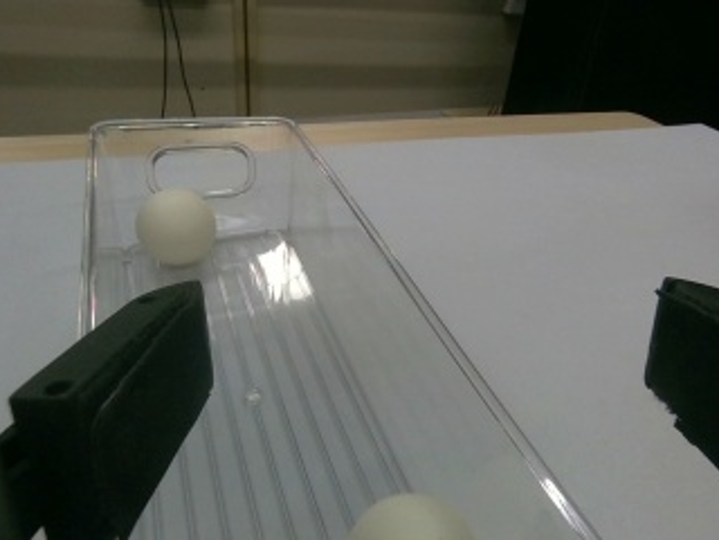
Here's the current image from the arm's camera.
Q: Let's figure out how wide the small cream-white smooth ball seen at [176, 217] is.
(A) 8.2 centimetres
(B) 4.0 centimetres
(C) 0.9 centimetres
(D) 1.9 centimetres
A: B
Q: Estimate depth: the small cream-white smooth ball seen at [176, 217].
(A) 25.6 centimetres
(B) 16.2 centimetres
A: A
